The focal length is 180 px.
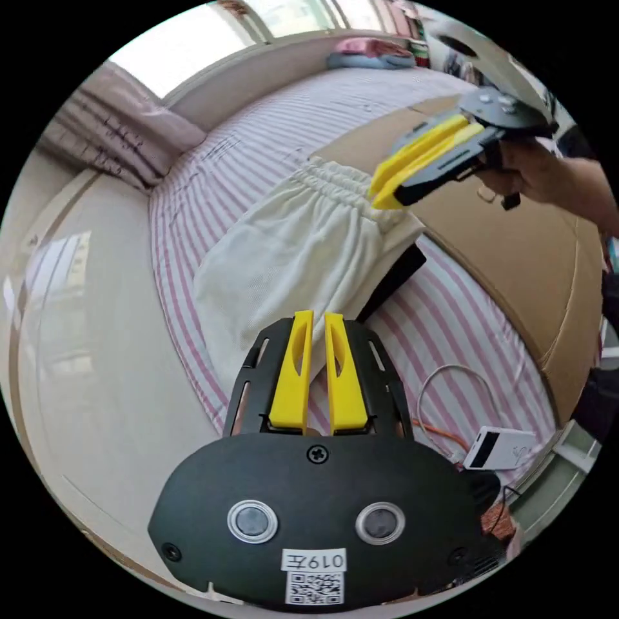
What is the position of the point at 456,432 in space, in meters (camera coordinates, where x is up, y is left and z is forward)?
(-0.240, -0.287, 0.244)

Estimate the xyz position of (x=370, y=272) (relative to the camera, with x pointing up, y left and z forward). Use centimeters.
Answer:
(6.7, -9.7, 28.9)

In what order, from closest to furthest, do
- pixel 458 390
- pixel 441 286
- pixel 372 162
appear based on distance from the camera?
1. pixel 458 390
2. pixel 441 286
3. pixel 372 162

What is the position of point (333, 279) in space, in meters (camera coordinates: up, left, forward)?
(0.055, -0.035, 0.299)

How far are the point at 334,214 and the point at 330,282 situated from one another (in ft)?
0.440

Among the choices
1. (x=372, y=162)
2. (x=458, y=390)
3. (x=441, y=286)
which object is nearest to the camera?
(x=458, y=390)

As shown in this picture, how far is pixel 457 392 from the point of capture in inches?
10.46

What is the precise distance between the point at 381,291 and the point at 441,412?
0.269m

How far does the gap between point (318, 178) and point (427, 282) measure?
326mm

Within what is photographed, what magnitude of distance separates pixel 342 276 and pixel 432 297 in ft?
0.652

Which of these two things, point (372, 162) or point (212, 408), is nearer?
point (212, 408)

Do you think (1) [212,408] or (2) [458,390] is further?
(1) [212,408]

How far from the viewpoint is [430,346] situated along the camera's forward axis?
306mm

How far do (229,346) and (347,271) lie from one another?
0.846ft

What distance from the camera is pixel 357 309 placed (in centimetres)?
30.3

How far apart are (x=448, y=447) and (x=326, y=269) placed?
431 mm

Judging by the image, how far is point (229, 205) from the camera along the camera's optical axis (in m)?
0.569

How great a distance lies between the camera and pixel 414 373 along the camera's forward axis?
0.304 m

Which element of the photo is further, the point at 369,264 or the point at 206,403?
the point at 206,403

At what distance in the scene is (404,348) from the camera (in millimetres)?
322

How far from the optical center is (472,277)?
299 mm

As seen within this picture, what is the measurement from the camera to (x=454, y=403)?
0.262 meters

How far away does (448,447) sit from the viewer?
24.1 cm
